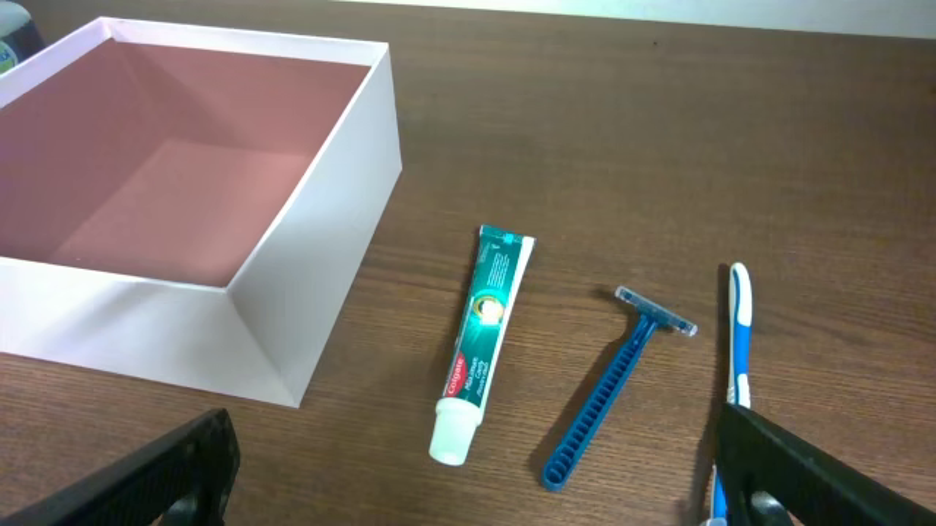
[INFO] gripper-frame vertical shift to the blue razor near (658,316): 6 cm down.
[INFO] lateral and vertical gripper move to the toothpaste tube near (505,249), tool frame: 2 cm right and 4 cm down.
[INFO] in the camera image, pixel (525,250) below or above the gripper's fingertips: Above.
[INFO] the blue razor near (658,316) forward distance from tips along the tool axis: 15 cm.
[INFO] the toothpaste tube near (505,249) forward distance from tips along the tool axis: 19 cm.
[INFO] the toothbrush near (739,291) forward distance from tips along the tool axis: 16 cm.
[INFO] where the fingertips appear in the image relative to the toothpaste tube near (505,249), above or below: Below.
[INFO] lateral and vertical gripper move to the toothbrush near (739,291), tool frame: 15 cm right and 5 cm down.
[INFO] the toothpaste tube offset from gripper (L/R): 2 cm right.
